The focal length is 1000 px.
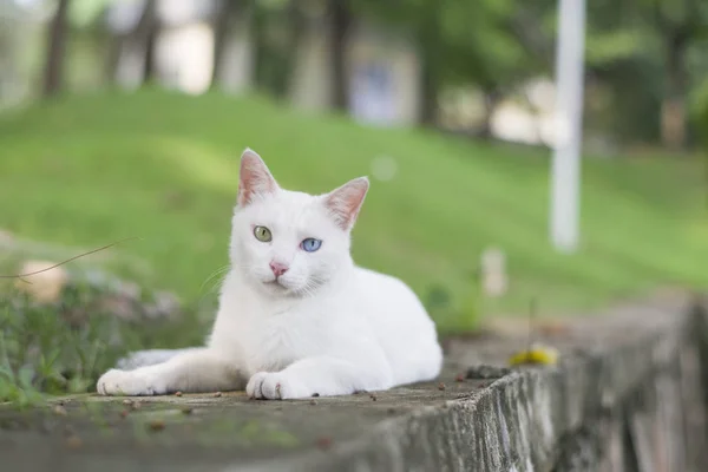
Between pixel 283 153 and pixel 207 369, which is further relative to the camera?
pixel 283 153

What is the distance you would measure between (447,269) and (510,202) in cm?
743

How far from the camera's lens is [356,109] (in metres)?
32.9

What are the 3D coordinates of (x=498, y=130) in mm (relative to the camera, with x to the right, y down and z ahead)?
(5756, -4206, 39781)

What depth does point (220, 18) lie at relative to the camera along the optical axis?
75.2 ft

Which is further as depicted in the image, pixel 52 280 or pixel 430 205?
pixel 430 205

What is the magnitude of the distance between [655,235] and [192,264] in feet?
51.6

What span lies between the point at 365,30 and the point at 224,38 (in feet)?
34.3

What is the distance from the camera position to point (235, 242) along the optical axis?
109 inches

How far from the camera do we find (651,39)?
33.1 m

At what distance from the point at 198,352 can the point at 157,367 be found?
0.14 m

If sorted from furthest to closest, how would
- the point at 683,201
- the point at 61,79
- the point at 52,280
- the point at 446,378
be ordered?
the point at 683,201
the point at 61,79
the point at 52,280
the point at 446,378

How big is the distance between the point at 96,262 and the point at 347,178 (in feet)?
25.3

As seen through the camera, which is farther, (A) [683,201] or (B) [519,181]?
(A) [683,201]

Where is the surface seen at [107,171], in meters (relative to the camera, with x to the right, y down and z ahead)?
(-3.11, -0.81, 12.64)

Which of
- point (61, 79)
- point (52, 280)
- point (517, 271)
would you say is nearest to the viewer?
point (52, 280)

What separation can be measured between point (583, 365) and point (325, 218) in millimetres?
1747

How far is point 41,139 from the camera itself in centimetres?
1483

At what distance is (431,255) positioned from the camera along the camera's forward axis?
11.8 meters

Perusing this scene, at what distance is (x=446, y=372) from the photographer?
3.53m

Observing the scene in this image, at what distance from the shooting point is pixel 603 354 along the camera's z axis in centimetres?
459

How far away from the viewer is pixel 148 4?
2164 centimetres

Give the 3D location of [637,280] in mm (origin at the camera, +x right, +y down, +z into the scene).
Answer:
(4055, 632, 14273)
